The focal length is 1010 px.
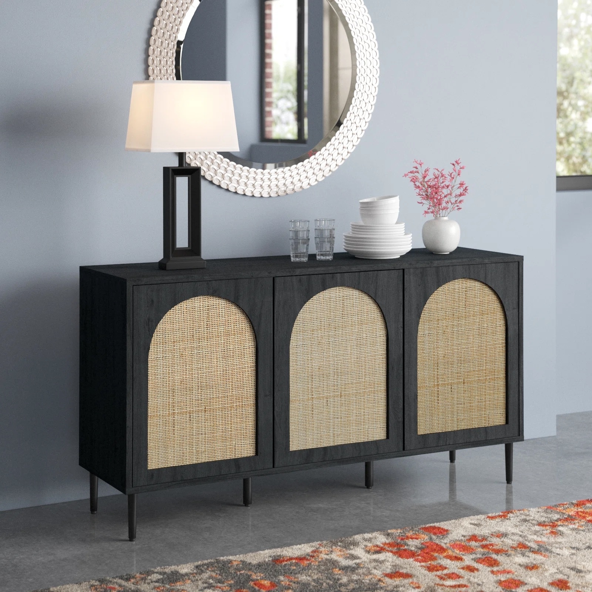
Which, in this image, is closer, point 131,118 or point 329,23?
point 131,118

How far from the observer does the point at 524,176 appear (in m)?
4.30

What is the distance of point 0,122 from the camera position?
10.7 feet

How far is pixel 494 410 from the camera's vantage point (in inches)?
144

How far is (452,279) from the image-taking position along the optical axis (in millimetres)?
3512

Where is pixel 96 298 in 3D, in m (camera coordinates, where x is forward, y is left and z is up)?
(3.24, 0.64, -0.01)

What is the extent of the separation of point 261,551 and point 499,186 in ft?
6.54

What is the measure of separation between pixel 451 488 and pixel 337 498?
1.41 feet

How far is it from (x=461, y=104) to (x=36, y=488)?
2242mm

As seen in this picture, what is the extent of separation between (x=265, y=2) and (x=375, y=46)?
18.9 inches

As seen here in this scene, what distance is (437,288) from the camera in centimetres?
349

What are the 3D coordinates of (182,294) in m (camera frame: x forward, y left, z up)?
(3.09, 0.35, 0.00)

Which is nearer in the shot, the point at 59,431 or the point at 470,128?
the point at 59,431

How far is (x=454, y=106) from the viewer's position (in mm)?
4121

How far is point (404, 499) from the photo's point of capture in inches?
139

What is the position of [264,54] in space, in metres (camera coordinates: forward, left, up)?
(3.69, 0.11, 0.88)

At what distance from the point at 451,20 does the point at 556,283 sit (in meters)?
1.41

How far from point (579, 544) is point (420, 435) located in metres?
0.71

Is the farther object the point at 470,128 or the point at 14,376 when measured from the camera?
the point at 470,128

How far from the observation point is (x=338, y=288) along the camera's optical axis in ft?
11.0

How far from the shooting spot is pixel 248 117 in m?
3.68
